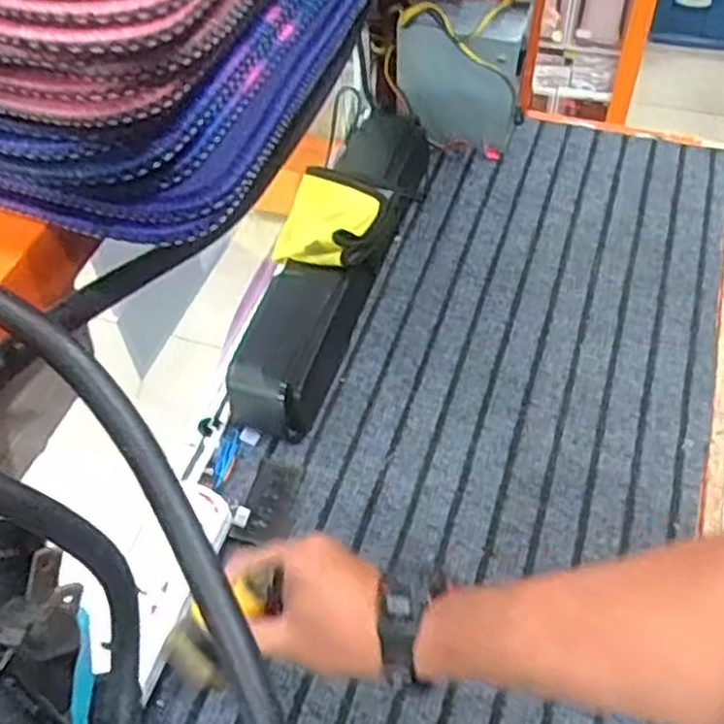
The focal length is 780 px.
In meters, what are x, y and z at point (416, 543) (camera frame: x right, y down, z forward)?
(0.046, 0.153, 0.655)

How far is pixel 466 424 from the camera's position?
2.402ft

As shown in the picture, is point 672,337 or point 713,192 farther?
point 713,192

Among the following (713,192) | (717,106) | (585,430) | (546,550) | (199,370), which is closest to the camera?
(546,550)

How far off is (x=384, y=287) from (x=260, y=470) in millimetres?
254

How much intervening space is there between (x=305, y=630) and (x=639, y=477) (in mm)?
360

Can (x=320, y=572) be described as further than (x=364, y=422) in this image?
No

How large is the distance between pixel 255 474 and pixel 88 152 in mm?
579

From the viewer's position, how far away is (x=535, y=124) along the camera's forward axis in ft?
3.279

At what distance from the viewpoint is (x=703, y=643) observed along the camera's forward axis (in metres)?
0.344

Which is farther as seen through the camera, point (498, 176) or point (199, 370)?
point (498, 176)

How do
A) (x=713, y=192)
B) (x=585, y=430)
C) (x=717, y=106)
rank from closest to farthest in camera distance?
1. (x=585, y=430)
2. (x=713, y=192)
3. (x=717, y=106)

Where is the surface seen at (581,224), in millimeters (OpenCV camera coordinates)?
(254, -159, 898)

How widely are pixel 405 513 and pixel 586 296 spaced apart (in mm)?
326

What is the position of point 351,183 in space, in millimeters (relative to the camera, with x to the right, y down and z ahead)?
(-11, -187, 815)

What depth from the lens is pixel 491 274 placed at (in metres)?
0.859

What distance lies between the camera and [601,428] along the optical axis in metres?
0.723

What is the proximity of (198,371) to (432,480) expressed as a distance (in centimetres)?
26.8

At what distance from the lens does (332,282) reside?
29.32 inches

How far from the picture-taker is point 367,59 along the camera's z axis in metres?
0.914

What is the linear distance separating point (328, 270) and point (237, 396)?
6.03 inches

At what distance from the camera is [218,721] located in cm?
57.6

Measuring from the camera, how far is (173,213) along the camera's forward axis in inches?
5.99
